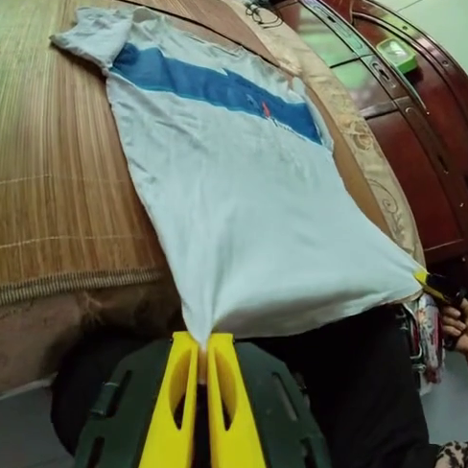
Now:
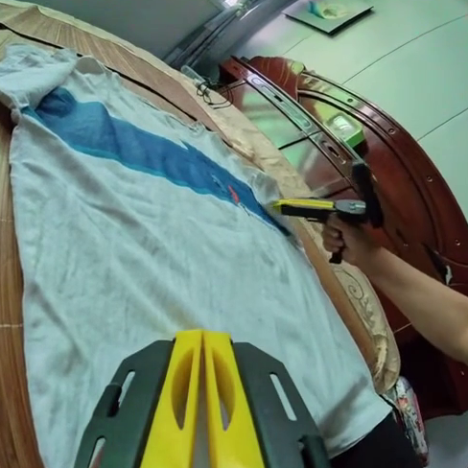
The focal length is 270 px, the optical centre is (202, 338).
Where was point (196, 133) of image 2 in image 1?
[237, 58]
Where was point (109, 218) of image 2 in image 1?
[169, 129]
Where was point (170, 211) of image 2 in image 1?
[208, 124]
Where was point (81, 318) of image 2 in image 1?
[157, 175]
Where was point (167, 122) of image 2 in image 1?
[211, 52]
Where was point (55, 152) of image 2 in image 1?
[133, 93]
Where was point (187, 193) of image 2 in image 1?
[222, 111]
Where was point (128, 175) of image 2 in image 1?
[180, 101]
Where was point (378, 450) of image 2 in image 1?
[369, 324]
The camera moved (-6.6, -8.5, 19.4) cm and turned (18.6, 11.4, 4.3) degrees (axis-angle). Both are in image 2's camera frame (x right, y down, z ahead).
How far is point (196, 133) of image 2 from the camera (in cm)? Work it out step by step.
In image 1: (237, 58)
Lens distortion: too large to triangulate
Depth ≈ 61.1 cm
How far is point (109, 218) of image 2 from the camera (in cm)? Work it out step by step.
In image 1: (169, 129)
Lens distortion: too large to triangulate
Depth ≈ 21.8 cm
